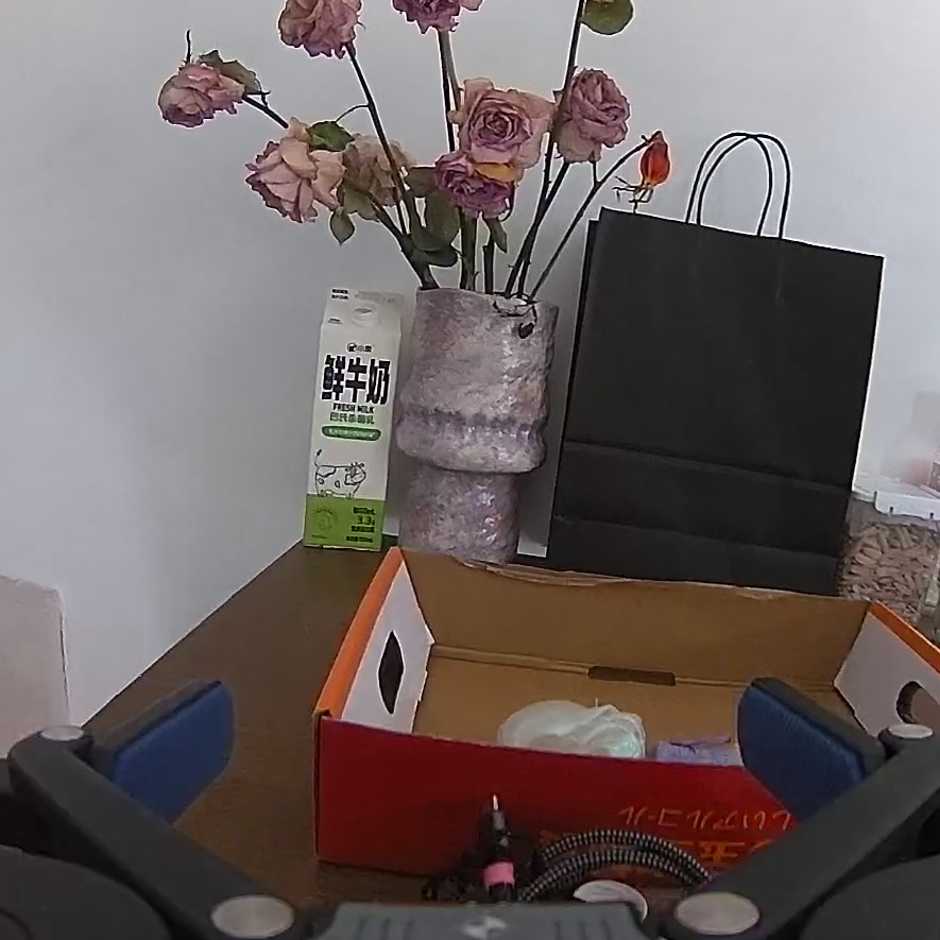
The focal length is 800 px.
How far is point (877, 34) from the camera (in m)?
0.643
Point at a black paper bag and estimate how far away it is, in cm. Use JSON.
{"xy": [720, 371], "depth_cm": 63.4}
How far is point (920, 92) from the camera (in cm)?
65.0
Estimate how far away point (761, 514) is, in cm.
64.5
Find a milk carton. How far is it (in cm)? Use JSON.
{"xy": [361, 323], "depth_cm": 67.5}
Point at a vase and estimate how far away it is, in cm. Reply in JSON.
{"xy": [473, 399], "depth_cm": 64.4}
